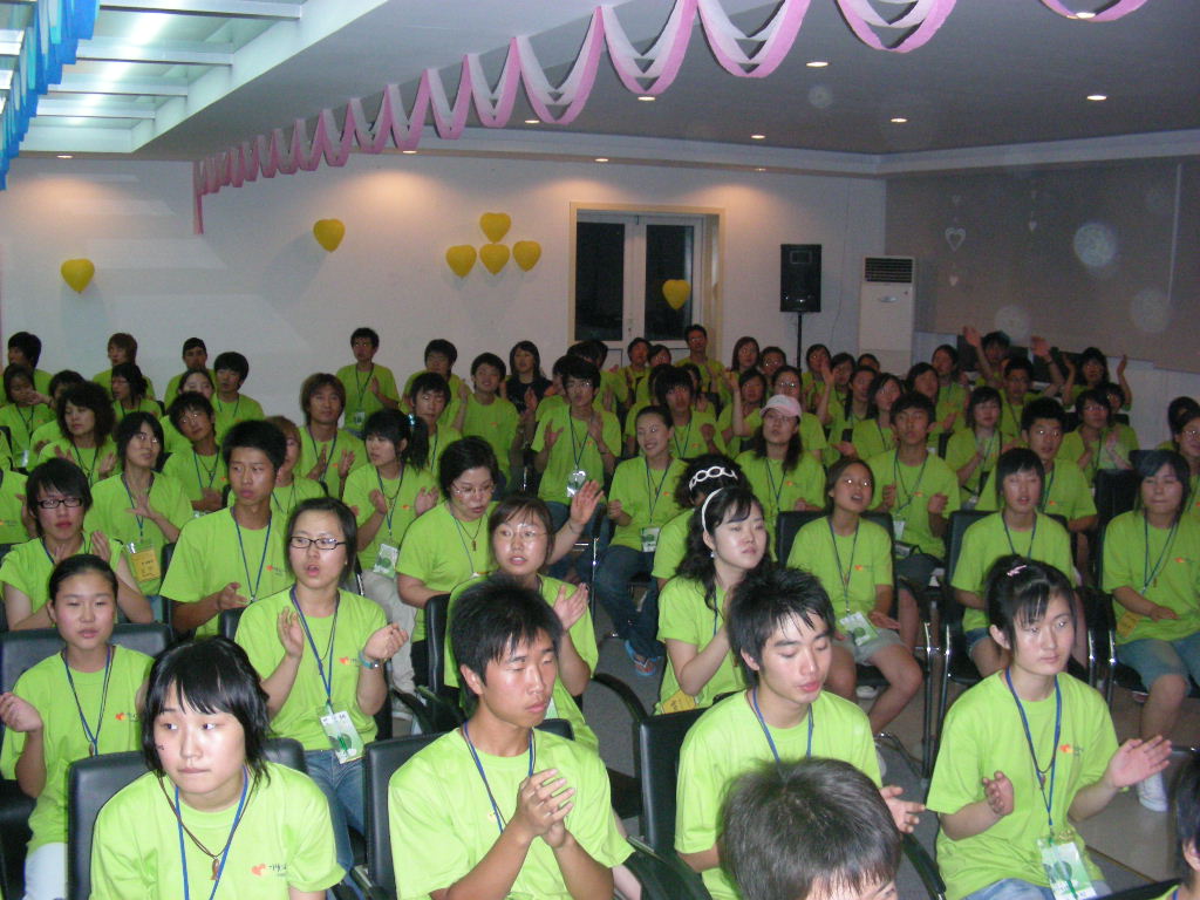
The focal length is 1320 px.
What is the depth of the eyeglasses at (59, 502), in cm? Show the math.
Edges: (37, 504), (80, 501)
Physical size ≈ 12.7 cm
Size in pixels = √((80 − 37)² + (504 − 501)²) = 43 px
Distance from the camera = focal length × physical size / size in pixels = 1320 × 12.7 / 43 = 389.9 cm
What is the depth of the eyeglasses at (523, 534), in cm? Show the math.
Edges: (492, 534), (548, 536)
Physical size ≈ 15.6 cm
Size in pixels = √((548 − 492)² + (536 − 534)²) = 56 px
Distance from the camera = focal length × physical size / size in pixels = 1320 × 15.6 / 56 = 367.7 cm
